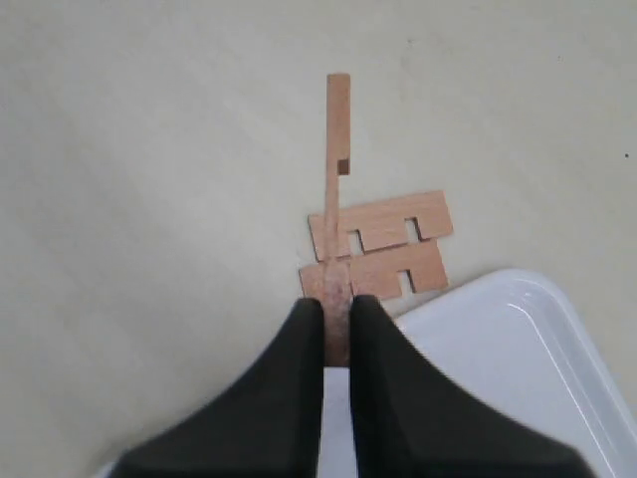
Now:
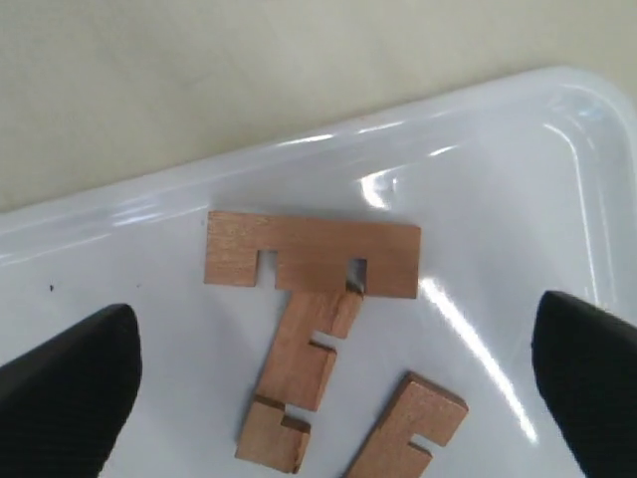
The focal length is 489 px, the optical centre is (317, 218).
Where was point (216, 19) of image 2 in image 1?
[292, 276]
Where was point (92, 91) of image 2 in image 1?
[212, 337]
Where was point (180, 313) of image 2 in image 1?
out of view
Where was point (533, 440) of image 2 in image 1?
out of view
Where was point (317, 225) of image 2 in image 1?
hidden
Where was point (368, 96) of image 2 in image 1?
[398, 309]
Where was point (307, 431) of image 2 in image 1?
out of view
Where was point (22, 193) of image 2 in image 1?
[162, 424]
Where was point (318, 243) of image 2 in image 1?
hidden
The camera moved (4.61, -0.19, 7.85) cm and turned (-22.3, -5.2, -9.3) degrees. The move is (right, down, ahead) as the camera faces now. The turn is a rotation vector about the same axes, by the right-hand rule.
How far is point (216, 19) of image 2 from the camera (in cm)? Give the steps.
Same point in image 1: (292, 276)
Lens distortion: small
Corrected for the turn = (292, 276) rotated by (22.3, 5.2, 9.3) degrees = (343, 82)
Disparity in x = 343 - 216 = 127 px
Pixels from centre = 343 - 317 = 26 px
Depth = (focal length * move right - pixels from centre * move ahead) / disparity = (489 * 4.61 - 26 * 7.85) / 127 = (2254.29 - 204.1) / 127 = 2050.19 / 127 = 16.1 cm
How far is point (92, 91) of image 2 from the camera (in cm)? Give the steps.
Same point in image 1: (212, 337)
Lens distortion: small
Corrected for the turn = (212, 337) rotated by (22.3, 5.2, 9.3) degrees = (257, 130)
Disparity in x = 257 - 92 = 165 px
Pixels from centre = 257 - 317 = -60 px
Depth = (focal length * move right - pixels from centre * move ahead) / disparity = (489 * 4.61 - (-60) * 7.85) / 165 = (2254.29 - (-471)) / 165 = 2725.29 / 165 = 16.5 cm
